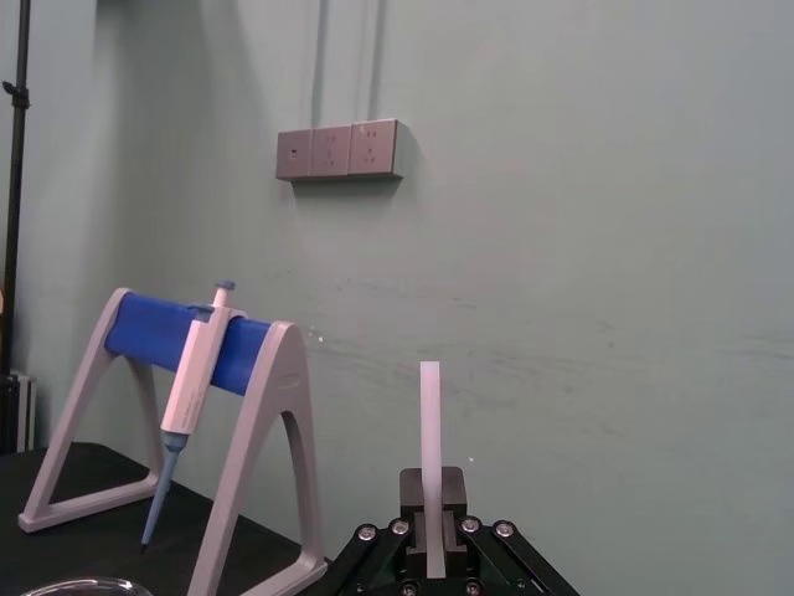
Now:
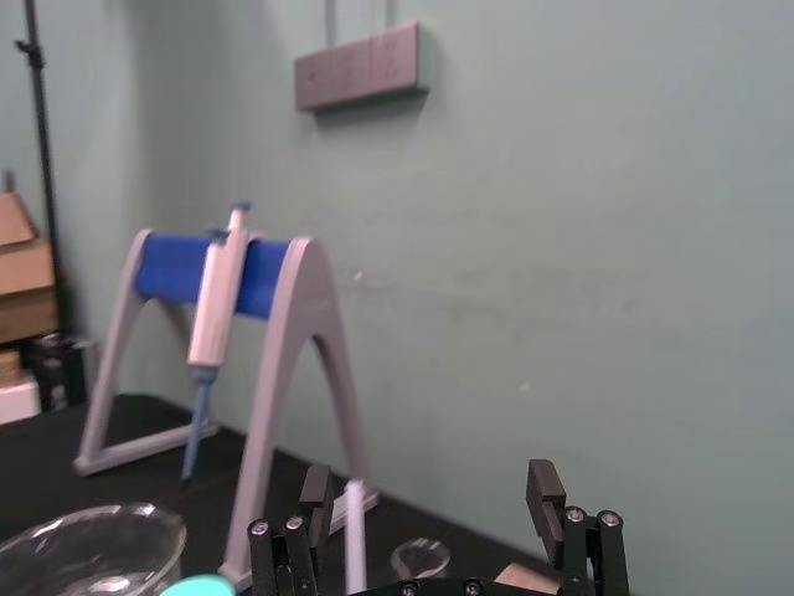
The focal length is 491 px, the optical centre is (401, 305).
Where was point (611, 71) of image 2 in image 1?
[562, 185]
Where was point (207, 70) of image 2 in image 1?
[192, 127]
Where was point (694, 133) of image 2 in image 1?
[629, 247]
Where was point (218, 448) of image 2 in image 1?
[174, 509]
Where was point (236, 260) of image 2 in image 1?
[217, 335]
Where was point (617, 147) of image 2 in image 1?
[565, 250]
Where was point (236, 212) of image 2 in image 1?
[221, 291]
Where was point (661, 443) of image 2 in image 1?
[593, 522]
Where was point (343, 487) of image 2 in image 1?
[295, 558]
